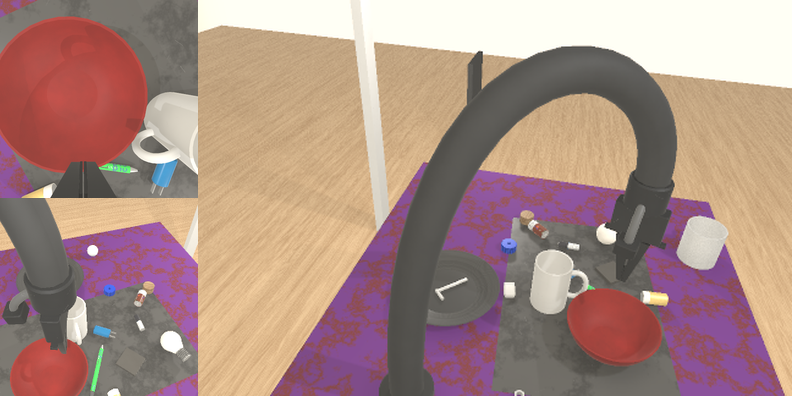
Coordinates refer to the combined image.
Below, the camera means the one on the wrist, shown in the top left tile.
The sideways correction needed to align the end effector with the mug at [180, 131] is 3.6 in right.
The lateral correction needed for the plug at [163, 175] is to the right.
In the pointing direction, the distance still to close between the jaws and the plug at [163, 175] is 4.3 in.
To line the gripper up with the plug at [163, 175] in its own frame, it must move 3.1 in down.
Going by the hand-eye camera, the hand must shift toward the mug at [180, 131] up.
